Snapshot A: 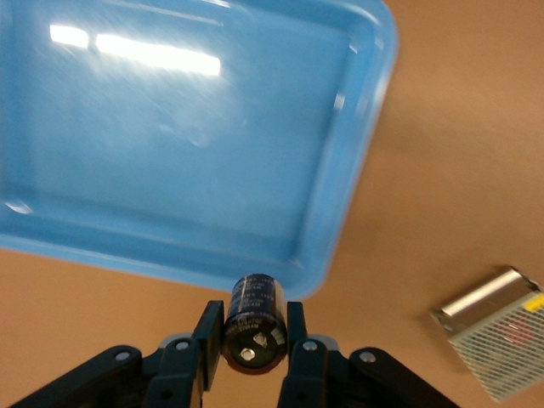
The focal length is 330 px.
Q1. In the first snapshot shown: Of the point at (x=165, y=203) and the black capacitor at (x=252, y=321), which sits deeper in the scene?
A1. point at (x=165, y=203)

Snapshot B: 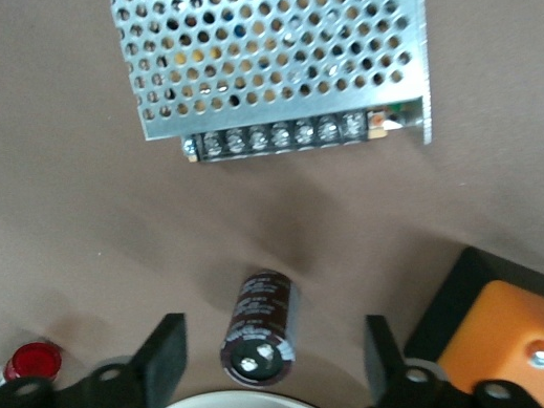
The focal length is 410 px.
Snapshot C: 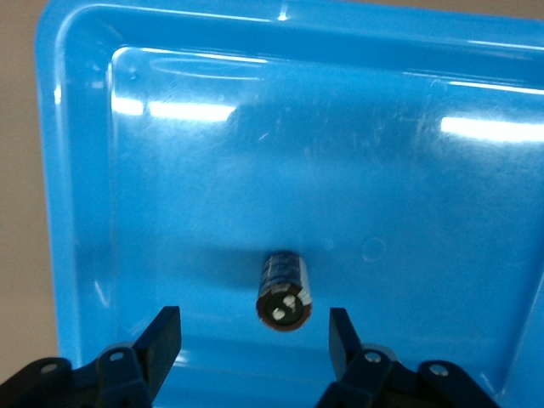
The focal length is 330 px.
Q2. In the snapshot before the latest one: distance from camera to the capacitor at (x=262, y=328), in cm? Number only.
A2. 15.6

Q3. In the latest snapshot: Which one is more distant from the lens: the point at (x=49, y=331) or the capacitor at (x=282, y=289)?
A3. point at (x=49, y=331)

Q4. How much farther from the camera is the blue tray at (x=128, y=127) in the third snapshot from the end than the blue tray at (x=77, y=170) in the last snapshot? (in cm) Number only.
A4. 10.0

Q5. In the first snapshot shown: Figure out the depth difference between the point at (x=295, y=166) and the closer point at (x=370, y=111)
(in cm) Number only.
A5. 4.2

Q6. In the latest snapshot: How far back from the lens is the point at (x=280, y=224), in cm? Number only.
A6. 21.3

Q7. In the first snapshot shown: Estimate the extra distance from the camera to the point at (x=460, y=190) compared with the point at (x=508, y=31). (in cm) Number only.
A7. 4.6

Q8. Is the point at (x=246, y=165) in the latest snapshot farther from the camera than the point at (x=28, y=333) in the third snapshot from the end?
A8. No.

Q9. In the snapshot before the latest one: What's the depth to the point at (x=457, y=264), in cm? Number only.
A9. 18.7

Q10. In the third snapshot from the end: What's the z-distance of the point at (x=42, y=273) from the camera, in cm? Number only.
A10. 33.3

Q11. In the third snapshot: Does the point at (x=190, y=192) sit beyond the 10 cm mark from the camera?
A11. Yes.

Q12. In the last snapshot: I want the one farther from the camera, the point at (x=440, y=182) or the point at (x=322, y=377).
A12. point at (x=322, y=377)

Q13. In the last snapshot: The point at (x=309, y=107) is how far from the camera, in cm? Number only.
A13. 19.4

